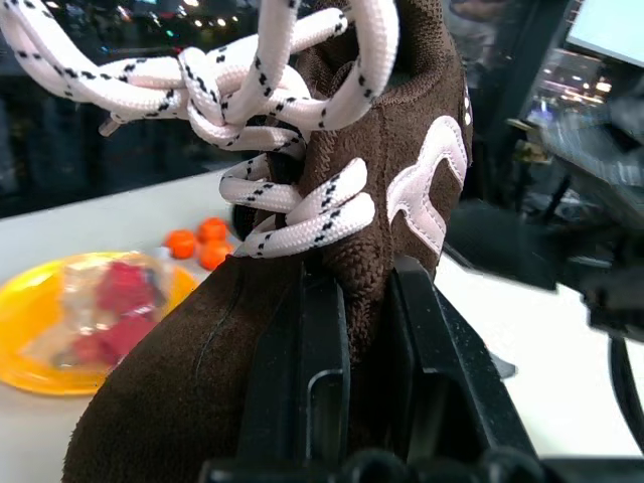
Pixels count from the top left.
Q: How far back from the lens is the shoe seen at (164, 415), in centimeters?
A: 7.9 cm.
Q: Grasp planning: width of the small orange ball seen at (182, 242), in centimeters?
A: Around 3.7 cm across.
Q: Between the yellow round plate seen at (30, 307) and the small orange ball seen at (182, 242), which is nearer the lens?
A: The yellow round plate, it seems.
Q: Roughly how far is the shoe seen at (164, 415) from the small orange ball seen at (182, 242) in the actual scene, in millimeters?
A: They're about 450 mm apart.
